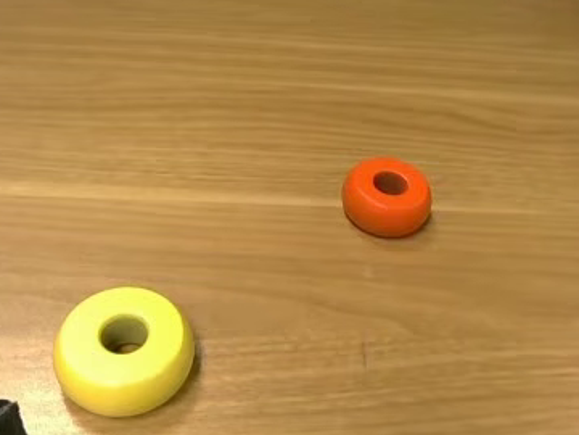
Q: does the spot at <565, 10> sit closer to the lens than the spot at <264, 126> does
(A) Yes (B) No
A: B
Q: From the camera's point of view, is the spot at <492, 256> or the spot at <311, 140> farther away?
(A) the spot at <311, 140> (B) the spot at <492, 256>
A: A
Q: Estimate how far from the lens the spot at <529, 115> is.
(A) 39.7 centimetres (B) 11.1 centimetres (C) 75.2 centimetres (D) 21.0 centimetres
A: A
